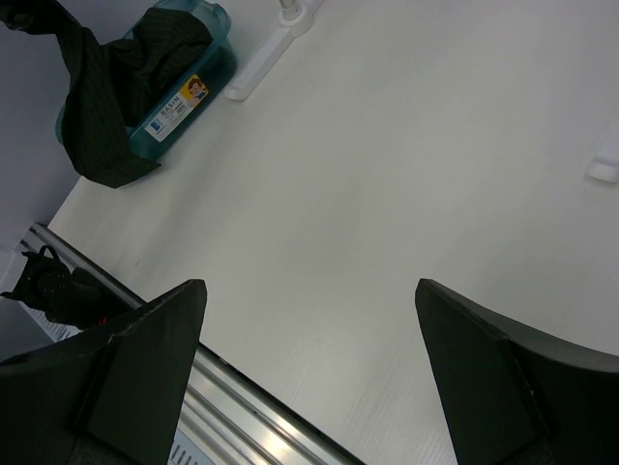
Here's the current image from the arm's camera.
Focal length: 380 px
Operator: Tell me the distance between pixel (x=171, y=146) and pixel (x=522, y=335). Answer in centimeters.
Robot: 69.4
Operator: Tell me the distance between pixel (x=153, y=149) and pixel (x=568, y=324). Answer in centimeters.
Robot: 64.8
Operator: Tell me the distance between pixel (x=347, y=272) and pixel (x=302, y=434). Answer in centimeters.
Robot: 18.9
